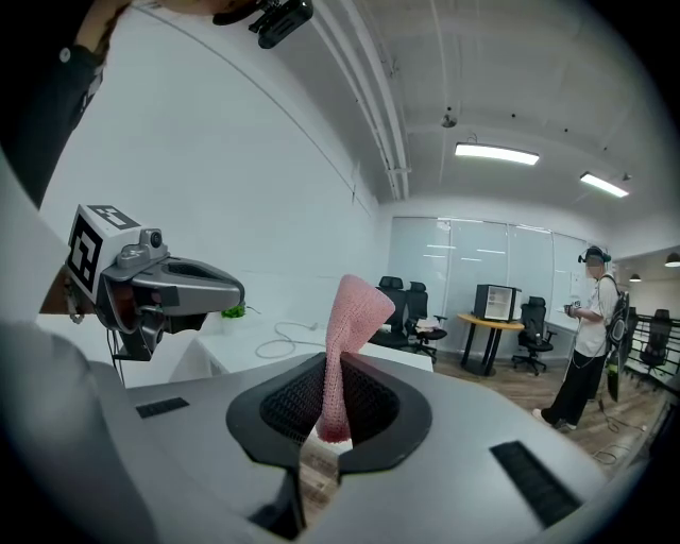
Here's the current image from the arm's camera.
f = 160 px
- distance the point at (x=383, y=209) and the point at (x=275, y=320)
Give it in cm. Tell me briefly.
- About 294.8 cm.
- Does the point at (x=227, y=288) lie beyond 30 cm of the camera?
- no
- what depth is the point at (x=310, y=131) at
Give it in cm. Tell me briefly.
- 106.4 cm or so.
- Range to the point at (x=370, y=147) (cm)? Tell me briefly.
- 224.5 cm, roughly.
